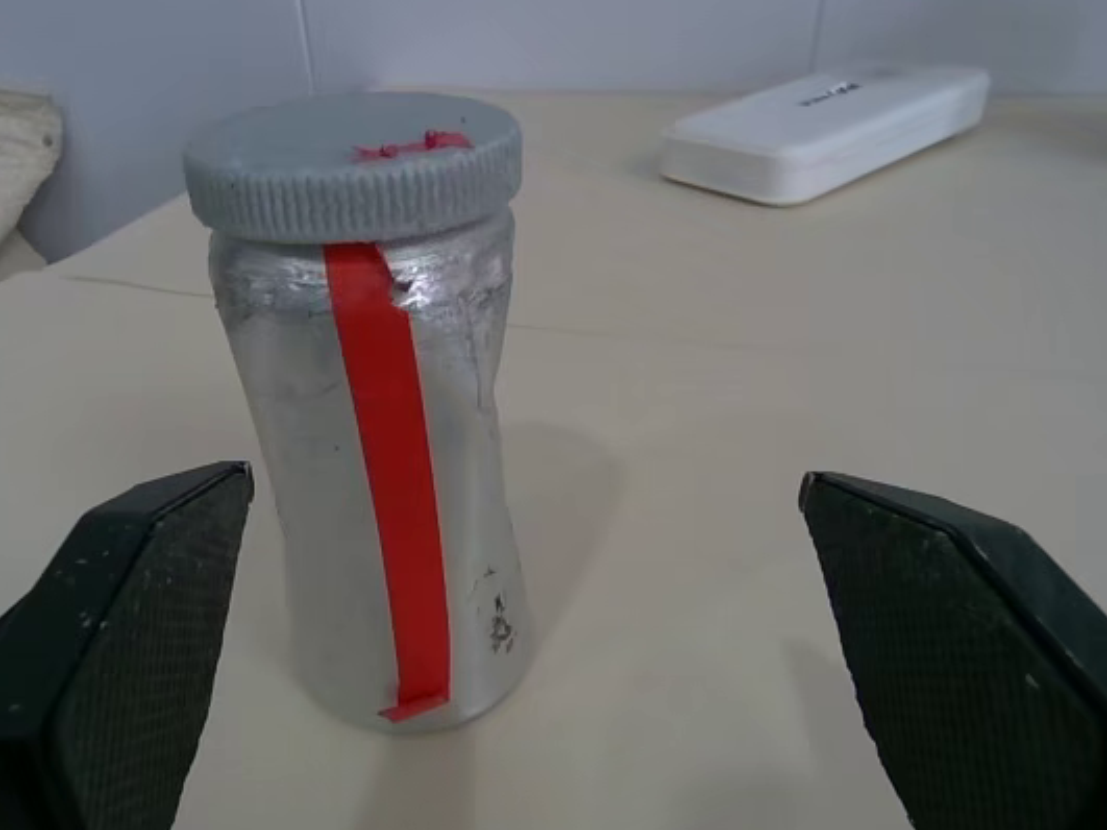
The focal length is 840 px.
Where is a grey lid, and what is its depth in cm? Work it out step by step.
Position in the image: (278, 174)
Edges: (186, 173), (520, 162)
Apparent size = sqrt((520 - 186)^2 + (173 - 162)^2) = 334 px
Real size ≈ 4.4 cm
Depth = focal length * real size / apparent size = 840 * 4.4 / 334 = 11.1 cm
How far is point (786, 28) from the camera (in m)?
0.55
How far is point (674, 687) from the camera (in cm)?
15.8
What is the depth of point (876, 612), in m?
0.09
